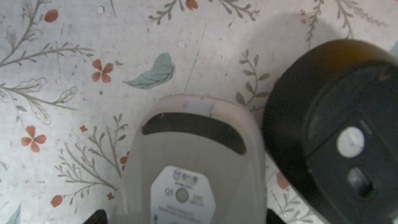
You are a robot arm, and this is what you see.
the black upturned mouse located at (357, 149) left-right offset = right by 6.3 centimeters
